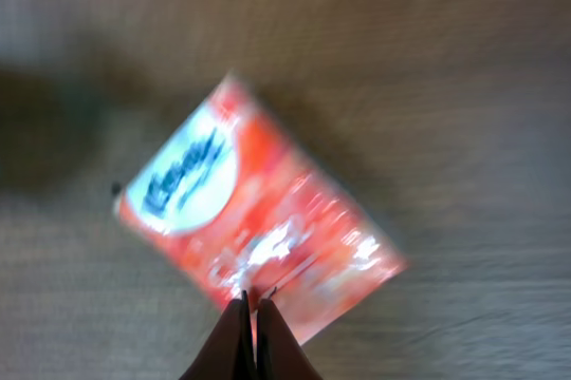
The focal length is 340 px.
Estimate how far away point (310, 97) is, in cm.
11.7
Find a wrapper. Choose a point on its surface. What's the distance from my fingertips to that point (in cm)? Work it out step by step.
Where the fingertips would meet: at (250, 314), depth ≈ 9.5 cm
Wrapper: at (232, 201), depth ≈ 9.5 cm
Forward = object depth − fingertip depth = 9.5 − 9.5 = 0.0 cm
Right of the fingertips ≈ -0.5 cm
Down from the fingertips ≈ -3.2 cm
Distance = √(forward² + right² + down²) = √(0.0² + (-0.5)² + (-3.2)²) = 3.2 cm
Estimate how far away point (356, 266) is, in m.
0.100
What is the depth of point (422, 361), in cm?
13.2
